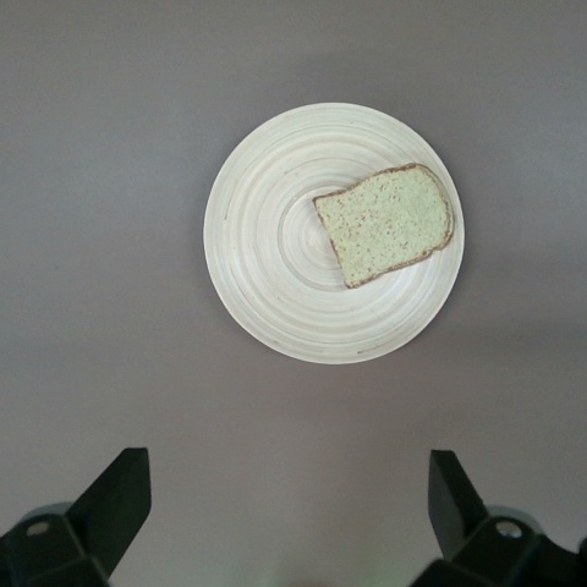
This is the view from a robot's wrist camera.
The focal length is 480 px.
Suppose the arm on whichever side of the frame is closer handles the toast. Is that the right-side arm?

yes

Which side should I shove the toast from, left or right, so it slides out of the frame across the closer side edge?

left

